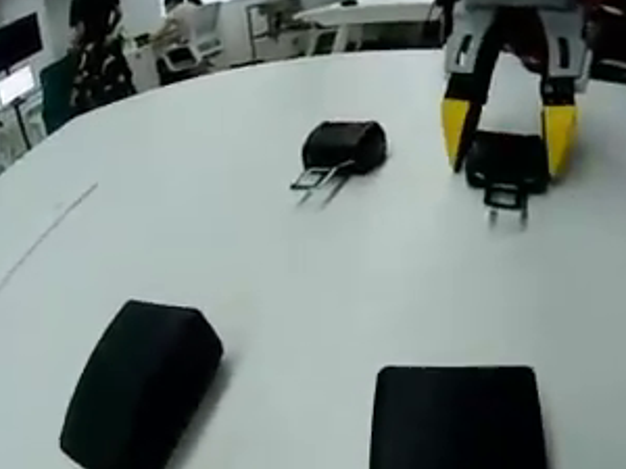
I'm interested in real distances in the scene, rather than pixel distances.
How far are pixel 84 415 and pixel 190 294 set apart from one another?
9.4 centimetres

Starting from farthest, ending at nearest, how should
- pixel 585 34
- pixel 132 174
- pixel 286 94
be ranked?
pixel 286 94 > pixel 132 174 > pixel 585 34

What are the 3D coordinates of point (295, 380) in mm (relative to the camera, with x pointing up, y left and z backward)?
(-56, 8, -167)

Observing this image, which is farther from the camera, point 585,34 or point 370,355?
point 585,34

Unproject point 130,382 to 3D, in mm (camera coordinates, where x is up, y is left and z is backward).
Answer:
(-49, 71, -150)

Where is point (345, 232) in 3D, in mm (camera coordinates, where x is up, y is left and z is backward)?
(1, -18, -245)

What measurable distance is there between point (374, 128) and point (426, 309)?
0.163 m

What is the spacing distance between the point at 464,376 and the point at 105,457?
0.414 feet

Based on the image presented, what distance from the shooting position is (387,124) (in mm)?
379

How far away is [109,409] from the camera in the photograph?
5.67 inches

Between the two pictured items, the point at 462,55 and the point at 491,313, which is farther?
the point at 462,55

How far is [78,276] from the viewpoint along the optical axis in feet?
0.944

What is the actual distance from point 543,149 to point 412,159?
9.3cm

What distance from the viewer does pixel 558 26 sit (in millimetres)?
246

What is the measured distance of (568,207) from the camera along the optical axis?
229 mm

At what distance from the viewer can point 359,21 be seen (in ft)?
6.011

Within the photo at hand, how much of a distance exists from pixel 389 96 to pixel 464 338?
344 mm

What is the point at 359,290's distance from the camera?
20.2 centimetres

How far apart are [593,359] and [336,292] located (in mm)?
117

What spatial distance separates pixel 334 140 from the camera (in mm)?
299

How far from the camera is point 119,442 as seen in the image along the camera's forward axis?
0.134 meters

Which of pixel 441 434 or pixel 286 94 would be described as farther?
pixel 286 94

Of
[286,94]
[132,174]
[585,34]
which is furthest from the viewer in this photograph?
[286,94]
